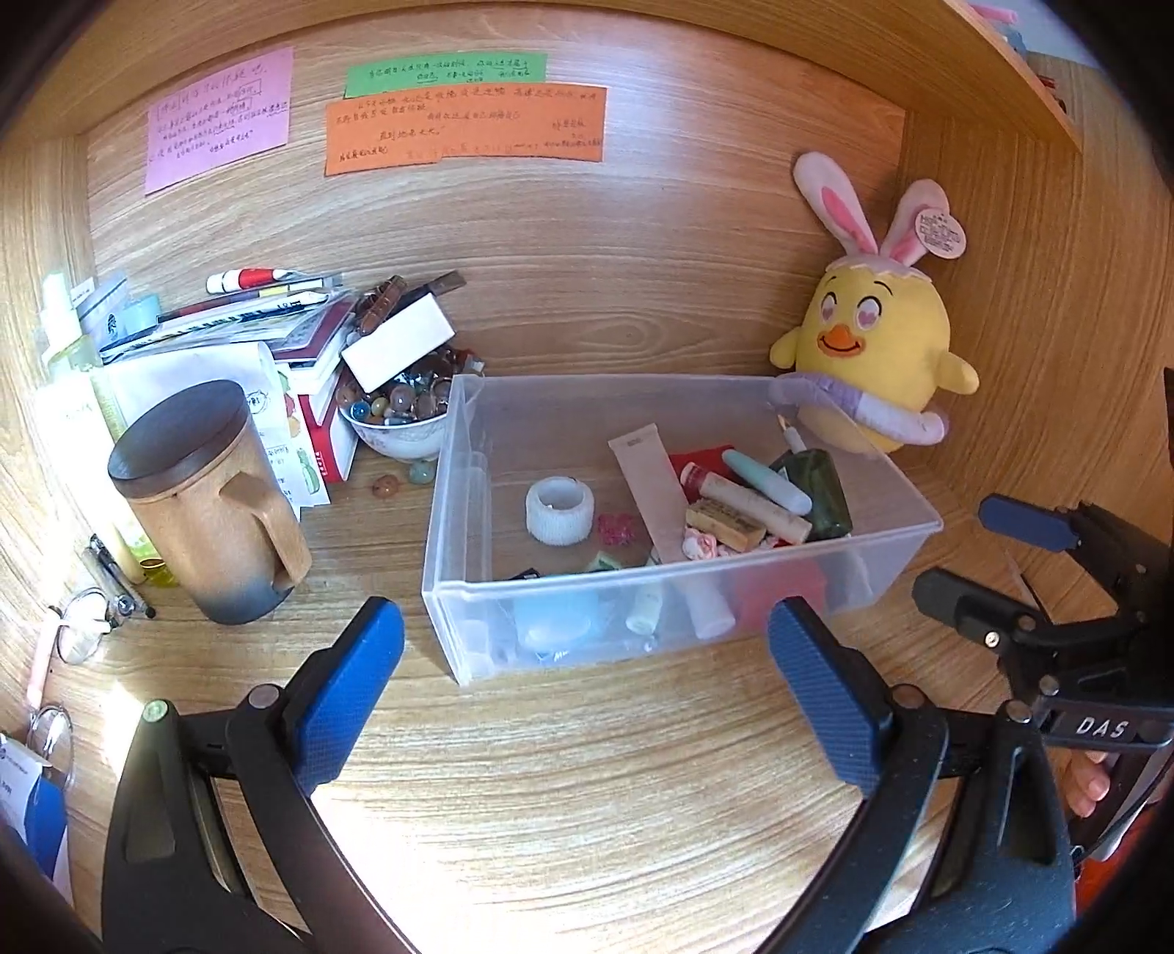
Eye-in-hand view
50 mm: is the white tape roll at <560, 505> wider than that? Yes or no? No
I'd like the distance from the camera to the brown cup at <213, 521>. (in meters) Approx. 0.156 m
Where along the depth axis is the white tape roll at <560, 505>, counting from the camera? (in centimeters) Approx. 27.1 cm
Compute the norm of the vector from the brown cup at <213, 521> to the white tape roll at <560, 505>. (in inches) Approx. 7.7 in
